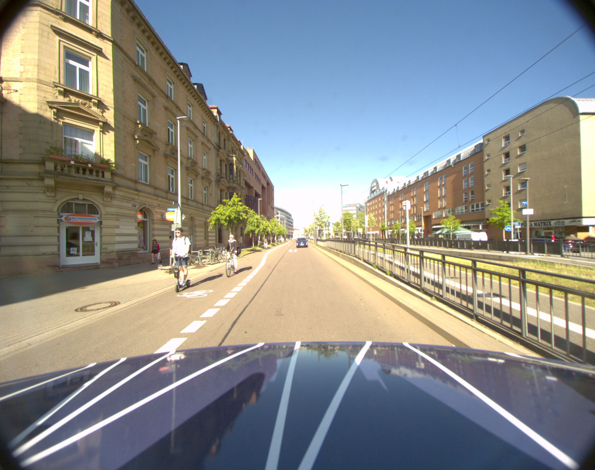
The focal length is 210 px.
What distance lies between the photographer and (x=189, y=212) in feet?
63.1

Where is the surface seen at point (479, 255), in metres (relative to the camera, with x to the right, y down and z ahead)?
(11.65, 1.16, 13.46)

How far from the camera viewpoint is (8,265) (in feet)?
30.9

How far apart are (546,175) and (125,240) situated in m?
47.6

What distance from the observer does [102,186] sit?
10588 mm

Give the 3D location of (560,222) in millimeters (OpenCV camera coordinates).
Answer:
(33983, -1981, 27113)

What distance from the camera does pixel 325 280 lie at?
800 cm

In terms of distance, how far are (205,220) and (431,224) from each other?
189 feet

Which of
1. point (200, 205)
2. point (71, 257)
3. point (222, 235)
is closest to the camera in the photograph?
point (71, 257)

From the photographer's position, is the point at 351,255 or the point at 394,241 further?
the point at 394,241

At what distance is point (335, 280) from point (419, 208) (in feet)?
207

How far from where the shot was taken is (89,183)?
10231mm

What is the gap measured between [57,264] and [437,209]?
63359 mm

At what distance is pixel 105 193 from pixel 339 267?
12725 millimetres

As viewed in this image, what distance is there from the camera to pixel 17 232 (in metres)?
9.56

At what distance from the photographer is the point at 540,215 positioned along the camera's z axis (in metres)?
29.2

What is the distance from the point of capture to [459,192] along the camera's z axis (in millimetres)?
44968

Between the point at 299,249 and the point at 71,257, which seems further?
the point at 299,249

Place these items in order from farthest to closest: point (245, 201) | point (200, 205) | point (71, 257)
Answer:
point (245, 201), point (200, 205), point (71, 257)

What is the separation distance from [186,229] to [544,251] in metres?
25.0

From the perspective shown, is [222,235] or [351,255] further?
[222,235]

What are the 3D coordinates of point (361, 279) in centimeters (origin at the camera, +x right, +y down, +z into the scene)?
(223, 148, 741)

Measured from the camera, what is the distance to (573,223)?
2575 centimetres
